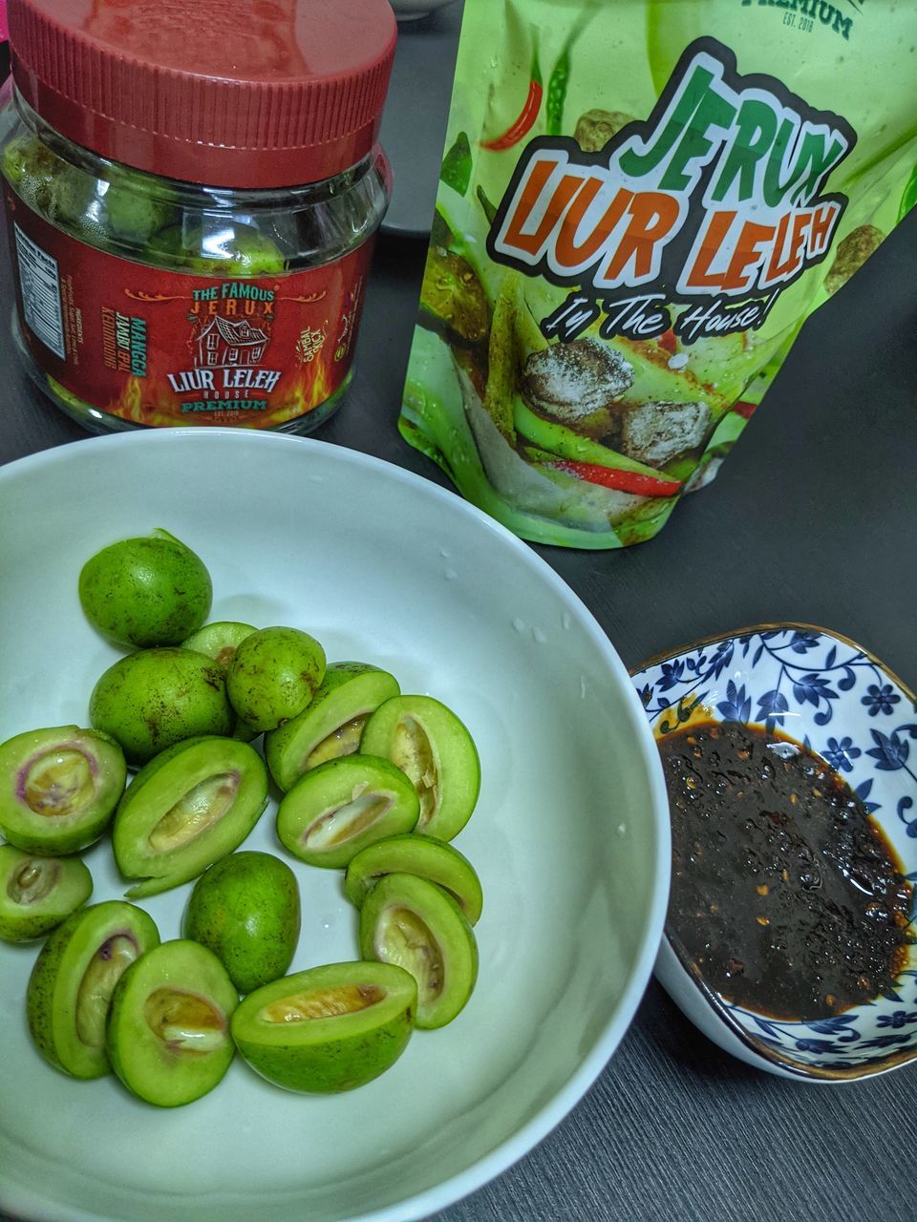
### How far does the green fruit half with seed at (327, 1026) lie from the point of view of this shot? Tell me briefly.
30.8 cm.

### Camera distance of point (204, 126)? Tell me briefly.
33.4 cm.

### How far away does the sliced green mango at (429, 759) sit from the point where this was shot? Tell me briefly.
36.8 cm.

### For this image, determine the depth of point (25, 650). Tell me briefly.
Somewhere near 37.4 cm.

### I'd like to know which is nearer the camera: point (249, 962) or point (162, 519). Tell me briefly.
Point (249, 962), it seems.

